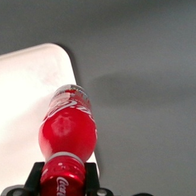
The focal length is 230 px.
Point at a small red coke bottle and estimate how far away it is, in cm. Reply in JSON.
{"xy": [66, 129], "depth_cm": 17.1}
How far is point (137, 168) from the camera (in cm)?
40.6
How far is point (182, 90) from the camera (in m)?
0.372
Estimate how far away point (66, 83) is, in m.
0.376
